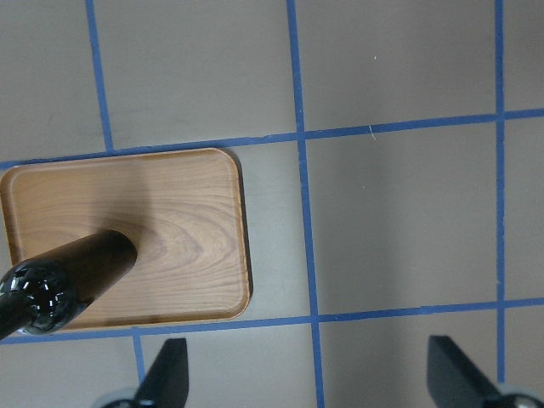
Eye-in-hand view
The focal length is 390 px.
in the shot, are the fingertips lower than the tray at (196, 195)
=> Yes
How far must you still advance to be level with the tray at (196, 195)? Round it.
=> 0.35 meters
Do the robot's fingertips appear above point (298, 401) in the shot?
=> Yes
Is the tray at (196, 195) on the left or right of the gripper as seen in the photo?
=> Left
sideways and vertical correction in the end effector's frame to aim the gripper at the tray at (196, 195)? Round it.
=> Left: 0.11 meters; up: 0.03 meters
